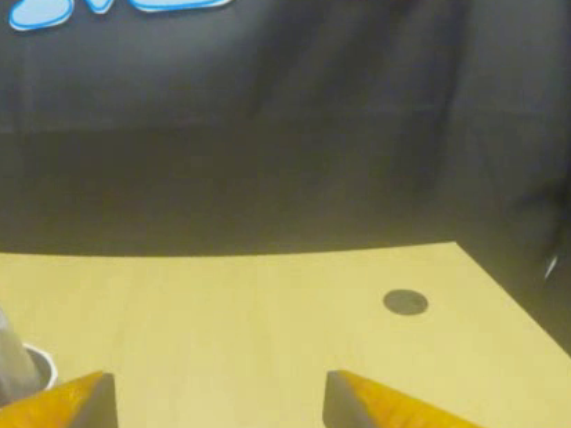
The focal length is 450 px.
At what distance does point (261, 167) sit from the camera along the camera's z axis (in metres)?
0.643

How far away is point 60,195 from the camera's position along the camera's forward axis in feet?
2.071

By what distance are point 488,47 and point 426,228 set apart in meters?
0.345

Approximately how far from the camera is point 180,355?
0.385 m

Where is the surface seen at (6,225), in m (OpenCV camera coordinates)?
(-0.465, 0.031, 0.641)

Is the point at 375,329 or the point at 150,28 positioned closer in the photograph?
the point at 375,329

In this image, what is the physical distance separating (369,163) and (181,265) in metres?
0.322

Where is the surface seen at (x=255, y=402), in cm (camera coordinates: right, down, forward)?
(-1.9, 17.4, 33.0)

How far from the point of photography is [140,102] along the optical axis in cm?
59.2

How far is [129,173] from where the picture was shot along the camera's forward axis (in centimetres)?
62.7

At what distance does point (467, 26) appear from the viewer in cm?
59.3

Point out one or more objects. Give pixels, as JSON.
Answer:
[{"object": "cup", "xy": [2, 381]}]

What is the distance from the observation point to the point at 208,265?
54.9 centimetres

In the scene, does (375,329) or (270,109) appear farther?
(270,109)

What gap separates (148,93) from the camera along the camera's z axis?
0.588 metres

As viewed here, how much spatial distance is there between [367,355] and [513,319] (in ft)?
0.571

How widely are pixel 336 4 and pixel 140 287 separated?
505mm

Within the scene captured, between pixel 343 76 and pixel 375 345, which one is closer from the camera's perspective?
pixel 375 345
